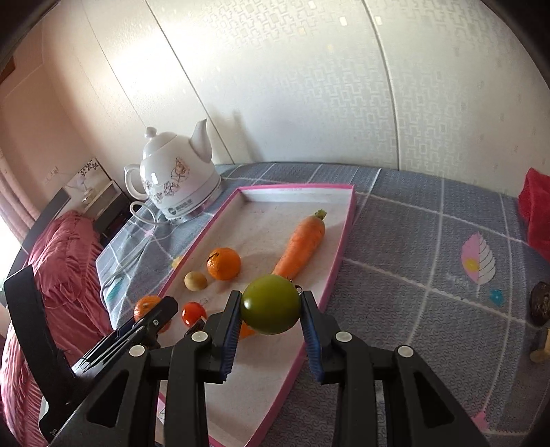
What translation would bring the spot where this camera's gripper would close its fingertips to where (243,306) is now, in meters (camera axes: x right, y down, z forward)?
(-0.015, -0.001, -0.023)

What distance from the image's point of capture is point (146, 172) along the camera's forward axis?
0.334 meters

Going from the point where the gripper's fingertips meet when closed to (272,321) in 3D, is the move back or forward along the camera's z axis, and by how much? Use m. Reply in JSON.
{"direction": "back", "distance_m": 0.027}

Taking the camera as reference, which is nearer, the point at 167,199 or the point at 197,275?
the point at 197,275

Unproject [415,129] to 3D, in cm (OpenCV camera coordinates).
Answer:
(20.0, -15.3, 21.1)

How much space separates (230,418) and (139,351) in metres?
0.137

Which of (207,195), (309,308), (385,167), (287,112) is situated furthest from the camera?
(207,195)

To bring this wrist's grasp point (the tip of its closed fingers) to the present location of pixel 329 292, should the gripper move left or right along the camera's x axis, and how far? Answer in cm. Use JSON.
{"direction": "right", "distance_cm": 5.1}

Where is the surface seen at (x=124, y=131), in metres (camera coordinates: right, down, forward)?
(-0.706, -0.523, 0.742)

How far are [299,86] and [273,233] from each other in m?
0.235

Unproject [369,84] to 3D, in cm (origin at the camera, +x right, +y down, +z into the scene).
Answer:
(13.2, -20.8, 20.3)

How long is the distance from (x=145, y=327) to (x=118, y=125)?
43.40 inches

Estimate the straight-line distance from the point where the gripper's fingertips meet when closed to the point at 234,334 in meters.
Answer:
0.044

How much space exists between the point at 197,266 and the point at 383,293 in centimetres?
23.3

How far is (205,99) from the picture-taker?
0.379 meters

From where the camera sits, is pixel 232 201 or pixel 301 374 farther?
pixel 232 201

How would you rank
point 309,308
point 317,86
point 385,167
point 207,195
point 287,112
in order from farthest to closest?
point 207,195
point 287,112
point 385,167
point 317,86
point 309,308

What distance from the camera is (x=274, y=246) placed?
10.12 inches

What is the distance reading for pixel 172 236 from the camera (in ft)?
1.242

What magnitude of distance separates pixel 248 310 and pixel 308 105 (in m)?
0.318

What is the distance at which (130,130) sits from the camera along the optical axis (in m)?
0.699

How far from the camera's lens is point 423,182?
233 mm

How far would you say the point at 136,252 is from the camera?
40.1 cm

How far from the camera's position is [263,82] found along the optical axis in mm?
287

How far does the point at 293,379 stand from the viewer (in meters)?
0.139

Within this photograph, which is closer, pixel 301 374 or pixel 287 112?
pixel 301 374

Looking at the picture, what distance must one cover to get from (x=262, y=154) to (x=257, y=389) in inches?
16.70
